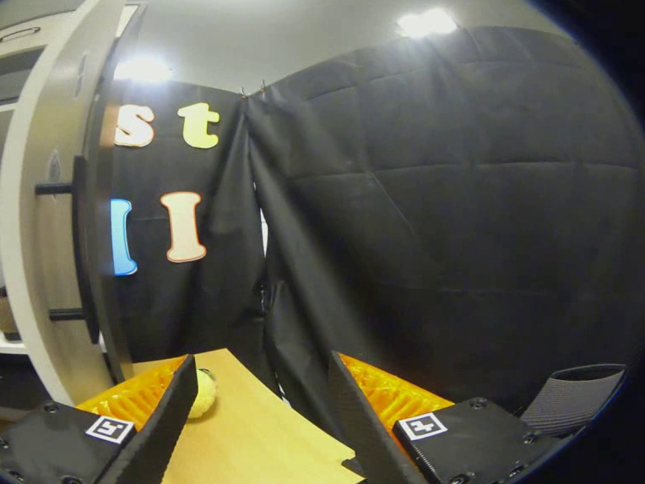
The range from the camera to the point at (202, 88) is 1.068 m.
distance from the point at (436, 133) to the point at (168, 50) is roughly 1.493 m
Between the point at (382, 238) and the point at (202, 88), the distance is 1.187 m.
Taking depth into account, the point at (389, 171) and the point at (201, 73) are 1.202 m apart.
